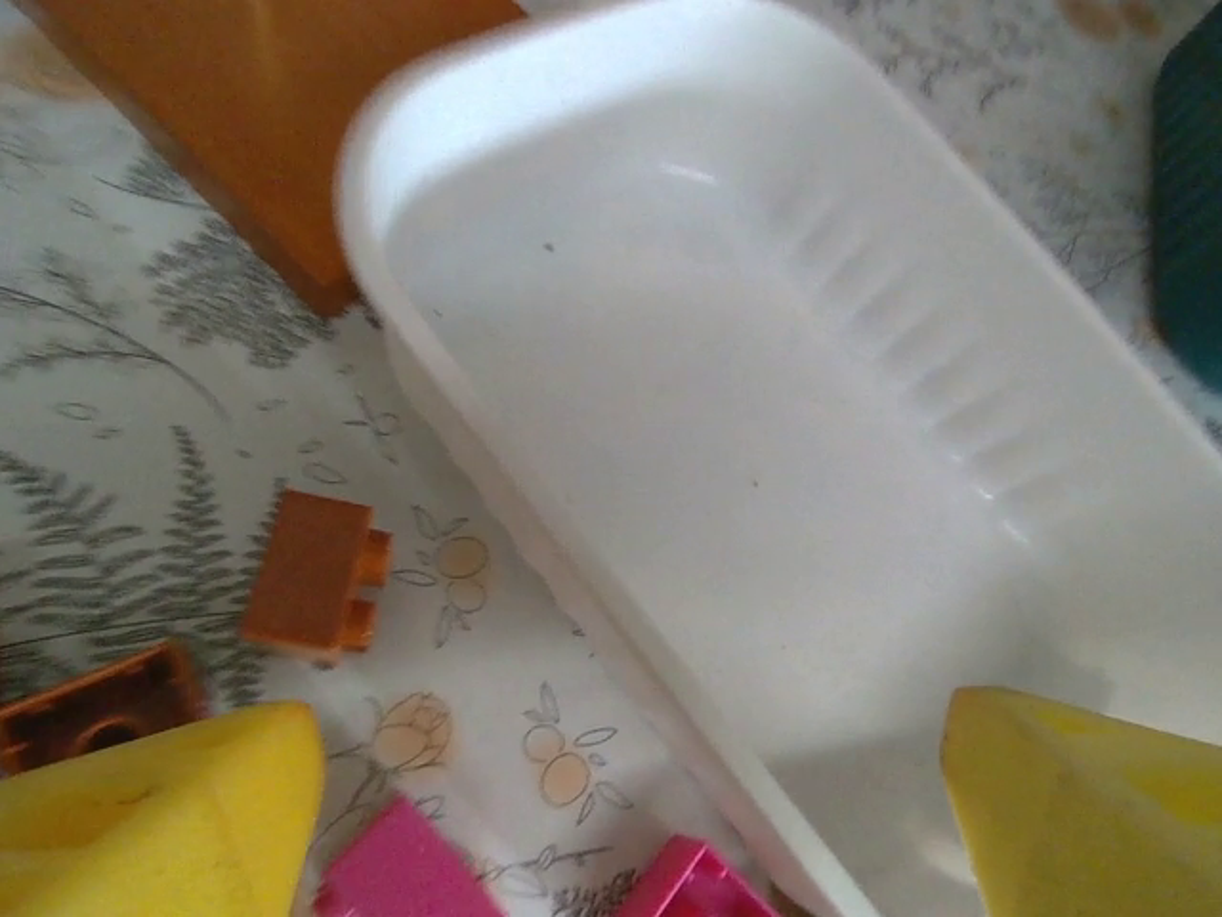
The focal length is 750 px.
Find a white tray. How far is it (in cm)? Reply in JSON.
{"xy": [804, 428], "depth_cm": 23.9}
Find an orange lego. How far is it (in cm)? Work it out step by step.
Location: (308, 612)
Endpoints: (299, 656), (343, 502)
Size in the image = sqrt((343 - 299)**2 + (656 - 502)**2) = 160 px
Actual size ~ 3.3 cm
Depth = focal length * actual size / size in the image = 750 * 3.3 / 160 = 15.5 cm
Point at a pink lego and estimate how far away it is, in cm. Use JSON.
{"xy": [401, 870], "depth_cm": 14.0}
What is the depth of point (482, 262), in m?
0.23
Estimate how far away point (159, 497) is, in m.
0.18
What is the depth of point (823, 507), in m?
0.23
